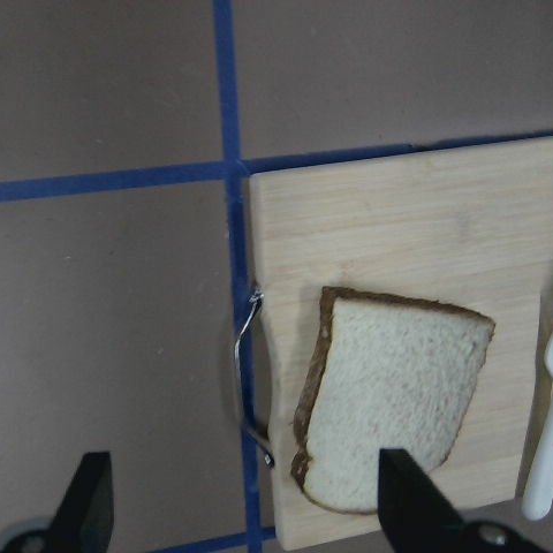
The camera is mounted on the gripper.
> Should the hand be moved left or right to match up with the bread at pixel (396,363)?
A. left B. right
B
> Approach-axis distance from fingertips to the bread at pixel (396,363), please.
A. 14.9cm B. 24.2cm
A
